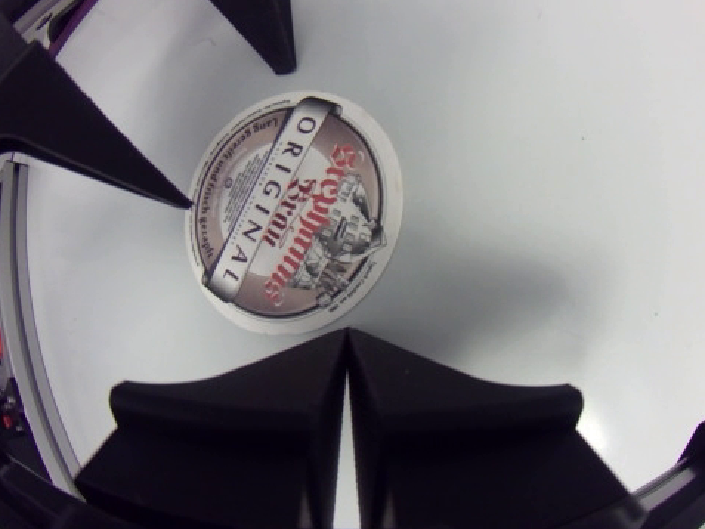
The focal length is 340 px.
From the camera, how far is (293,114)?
0.13 meters

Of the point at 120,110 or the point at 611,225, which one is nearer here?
the point at 611,225

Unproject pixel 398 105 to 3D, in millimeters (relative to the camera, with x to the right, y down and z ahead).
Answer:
(17, -59, 116)

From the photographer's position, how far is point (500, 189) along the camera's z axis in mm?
103

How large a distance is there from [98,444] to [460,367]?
271 mm

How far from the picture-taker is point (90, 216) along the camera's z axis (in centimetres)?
18.3

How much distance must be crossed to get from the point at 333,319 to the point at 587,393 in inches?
3.78

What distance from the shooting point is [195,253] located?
0.14 m

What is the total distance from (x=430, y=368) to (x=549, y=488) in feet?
0.15

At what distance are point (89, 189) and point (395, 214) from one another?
22.4cm

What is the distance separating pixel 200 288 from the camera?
0.14m

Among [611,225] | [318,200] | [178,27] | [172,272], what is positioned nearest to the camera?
[611,225]

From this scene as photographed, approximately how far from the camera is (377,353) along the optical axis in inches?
3.83

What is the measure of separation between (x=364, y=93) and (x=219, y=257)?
0.09 m

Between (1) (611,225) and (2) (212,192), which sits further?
(2) (212,192)

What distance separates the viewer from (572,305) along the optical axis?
0.09 meters

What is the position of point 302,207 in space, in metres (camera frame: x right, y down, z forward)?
(-0.019, -0.021, 0.126)

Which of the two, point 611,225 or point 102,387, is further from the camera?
point 102,387

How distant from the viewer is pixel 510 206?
10.2cm

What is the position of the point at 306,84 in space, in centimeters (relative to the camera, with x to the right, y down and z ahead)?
(-2.0, -7.7, 12.9)

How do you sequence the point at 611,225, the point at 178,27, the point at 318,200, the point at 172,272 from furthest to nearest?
the point at 178,27 → the point at 172,272 → the point at 318,200 → the point at 611,225

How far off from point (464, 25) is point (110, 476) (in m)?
0.17

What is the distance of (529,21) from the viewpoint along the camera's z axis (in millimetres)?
98
